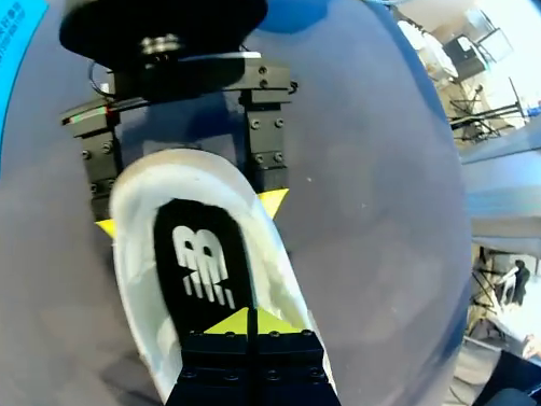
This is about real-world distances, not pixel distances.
<question>Now find how far the spot at pixel (430, 102) is from the spot at pixel (380, 228).</question>
<answer>About 24.2 cm</answer>
<question>Give me the range from the camera to the spot at pixel (430, 102).</question>
<answer>About 27.2 cm</answer>
<question>The spot at pixel (408, 367) vs the spot at pixel (261, 128), which is nearer the lens?</question>
<answer>The spot at pixel (261, 128)</answer>
<question>Who's closer to the camera, the spot at pixel (66, 250) or the spot at pixel (380, 228)?</question>
<answer>The spot at pixel (66, 250)</answer>
<question>Work out how far the spot at pixel (75, 308) is from the camera's viewpoint.</question>
<answer>About 13.4 cm</answer>
<question>The spot at pixel (182, 256) is less than 7 cm from camera, true?</question>
<answer>No</answer>
<question>Can you measure the spot at pixel (66, 250) to the spot at pixel (408, 367)?</question>
<answer>About 44.9 cm</answer>
